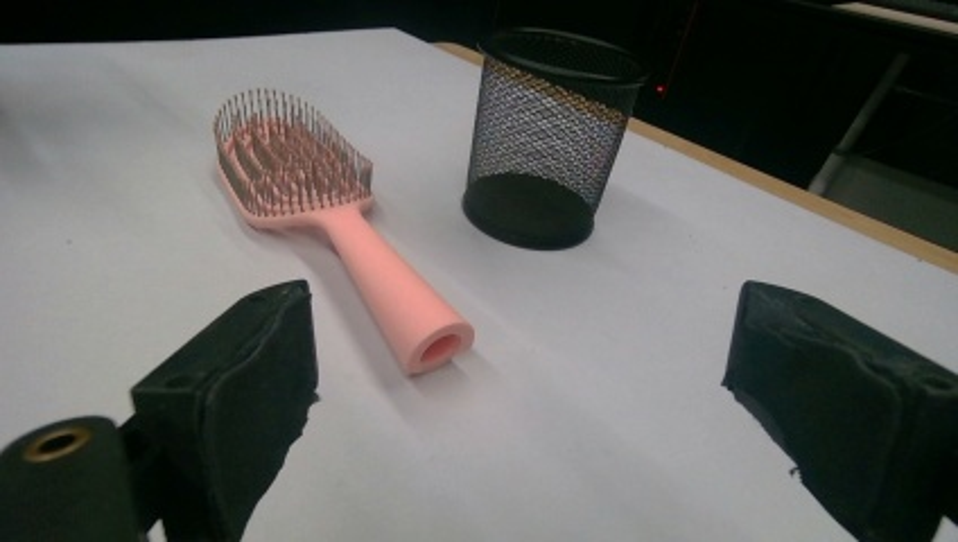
The cup is roughly eight centimetres across.
The estimate for the length of the cup is thirteen centimetres.
For the brush handle versus the cup, the deeper object is the cup.
